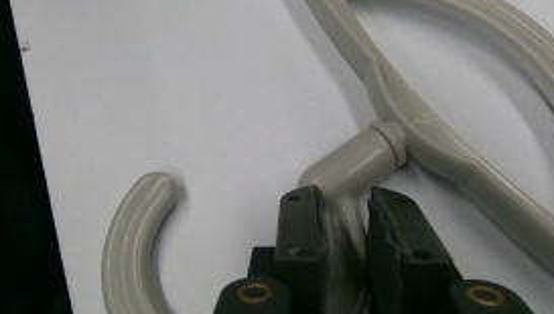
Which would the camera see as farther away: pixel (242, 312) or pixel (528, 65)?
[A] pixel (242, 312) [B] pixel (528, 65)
B
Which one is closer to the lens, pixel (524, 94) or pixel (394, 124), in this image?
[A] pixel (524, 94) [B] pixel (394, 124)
B
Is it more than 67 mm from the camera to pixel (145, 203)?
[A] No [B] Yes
B
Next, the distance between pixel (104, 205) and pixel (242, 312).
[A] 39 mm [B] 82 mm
B
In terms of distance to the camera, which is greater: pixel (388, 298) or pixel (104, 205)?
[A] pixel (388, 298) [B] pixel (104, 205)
B
